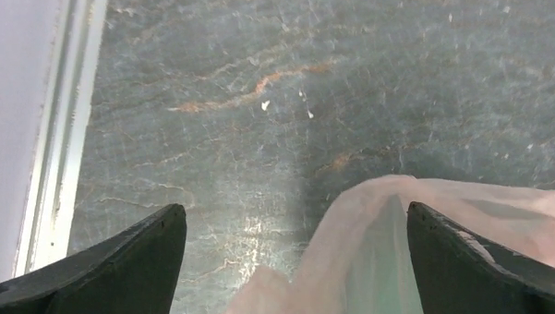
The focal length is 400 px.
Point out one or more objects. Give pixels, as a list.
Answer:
- bag (345, 254)

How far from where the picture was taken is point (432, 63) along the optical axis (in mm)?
402

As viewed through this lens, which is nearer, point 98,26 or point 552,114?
point 552,114

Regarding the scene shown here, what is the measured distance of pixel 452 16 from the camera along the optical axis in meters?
0.405

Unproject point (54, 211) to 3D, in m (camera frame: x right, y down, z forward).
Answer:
(-0.235, 0.057, 0.432)

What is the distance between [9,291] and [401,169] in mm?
362

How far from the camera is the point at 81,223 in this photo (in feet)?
1.368

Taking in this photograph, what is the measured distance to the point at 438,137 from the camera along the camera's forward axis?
39.5 cm

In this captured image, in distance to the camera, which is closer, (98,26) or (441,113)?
(441,113)

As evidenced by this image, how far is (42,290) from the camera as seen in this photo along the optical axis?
7.7 centimetres

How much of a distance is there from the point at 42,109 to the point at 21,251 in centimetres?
15.7

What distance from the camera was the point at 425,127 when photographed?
397 mm

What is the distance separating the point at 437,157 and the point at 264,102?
0.184 metres

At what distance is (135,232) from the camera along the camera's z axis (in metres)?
0.118

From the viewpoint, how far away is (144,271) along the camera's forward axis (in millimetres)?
111

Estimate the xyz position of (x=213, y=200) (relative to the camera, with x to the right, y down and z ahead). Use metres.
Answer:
(-0.064, 0.044, 0.408)

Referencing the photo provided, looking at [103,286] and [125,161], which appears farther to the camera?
[125,161]

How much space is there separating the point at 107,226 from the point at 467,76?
1.309 ft
